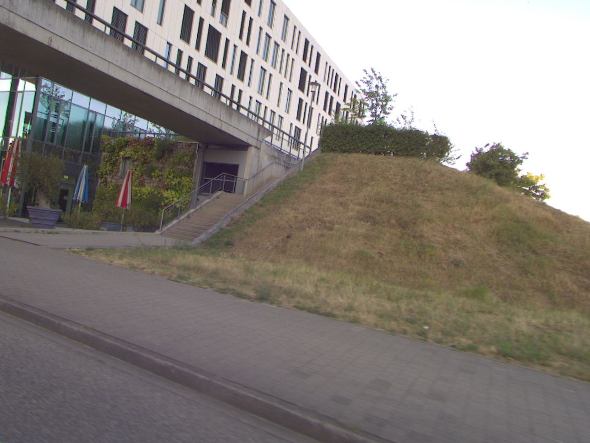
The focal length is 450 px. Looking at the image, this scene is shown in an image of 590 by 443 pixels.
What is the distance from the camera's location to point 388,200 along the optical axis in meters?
18.7

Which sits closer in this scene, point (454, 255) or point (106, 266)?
point (106, 266)

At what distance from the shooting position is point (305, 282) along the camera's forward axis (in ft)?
32.6

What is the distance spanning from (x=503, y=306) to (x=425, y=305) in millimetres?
2965

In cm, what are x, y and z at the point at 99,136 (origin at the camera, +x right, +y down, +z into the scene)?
(-1303, -547, 2857)

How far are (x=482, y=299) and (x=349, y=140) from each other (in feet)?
45.0

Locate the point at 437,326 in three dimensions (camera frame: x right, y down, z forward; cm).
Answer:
(221, 157, 728)

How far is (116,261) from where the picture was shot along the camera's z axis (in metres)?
9.23

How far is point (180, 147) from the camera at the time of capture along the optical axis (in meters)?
26.0

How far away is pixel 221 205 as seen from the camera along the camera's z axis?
20919 mm

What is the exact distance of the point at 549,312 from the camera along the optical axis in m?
11.3

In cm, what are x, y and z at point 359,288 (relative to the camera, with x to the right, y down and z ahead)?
(142, 145, 1022)

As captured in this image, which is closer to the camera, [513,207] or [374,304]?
[374,304]

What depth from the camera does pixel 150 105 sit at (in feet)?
59.2

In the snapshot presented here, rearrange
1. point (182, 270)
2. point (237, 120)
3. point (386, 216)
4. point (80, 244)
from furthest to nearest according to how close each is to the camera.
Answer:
point (237, 120)
point (386, 216)
point (80, 244)
point (182, 270)

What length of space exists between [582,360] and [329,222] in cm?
1109

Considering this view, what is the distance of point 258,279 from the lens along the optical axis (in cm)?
945

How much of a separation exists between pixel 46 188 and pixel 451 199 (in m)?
15.9

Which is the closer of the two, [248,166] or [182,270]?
[182,270]

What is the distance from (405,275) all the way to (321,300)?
621 centimetres

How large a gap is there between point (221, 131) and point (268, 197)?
440 centimetres

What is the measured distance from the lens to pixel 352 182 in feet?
67.5

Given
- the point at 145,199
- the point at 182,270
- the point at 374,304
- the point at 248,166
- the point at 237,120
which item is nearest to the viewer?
the point at 374,304
